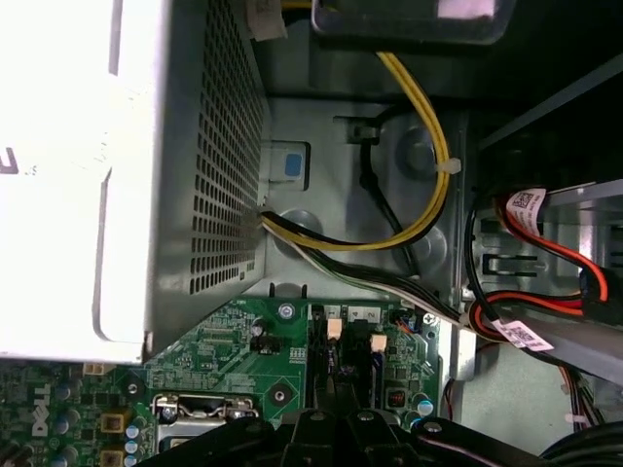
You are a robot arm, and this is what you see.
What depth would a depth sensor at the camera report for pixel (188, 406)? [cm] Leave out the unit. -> 19.3
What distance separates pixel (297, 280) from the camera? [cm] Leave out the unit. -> 20.8
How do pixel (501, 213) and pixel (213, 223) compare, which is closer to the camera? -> pixel (213, 223)
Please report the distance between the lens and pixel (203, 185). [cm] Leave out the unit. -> 8.3
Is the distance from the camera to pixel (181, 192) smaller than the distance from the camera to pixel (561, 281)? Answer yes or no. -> Yes
